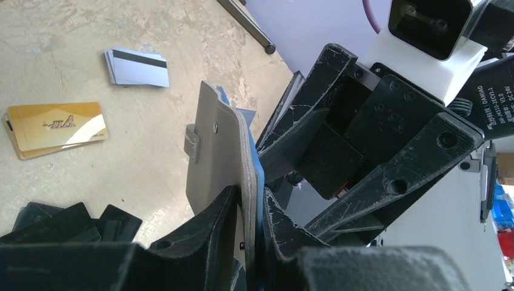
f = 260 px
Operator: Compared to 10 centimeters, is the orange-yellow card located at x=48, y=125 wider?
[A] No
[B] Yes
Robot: A
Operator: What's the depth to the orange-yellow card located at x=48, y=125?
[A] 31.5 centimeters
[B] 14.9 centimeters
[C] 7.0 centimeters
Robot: A
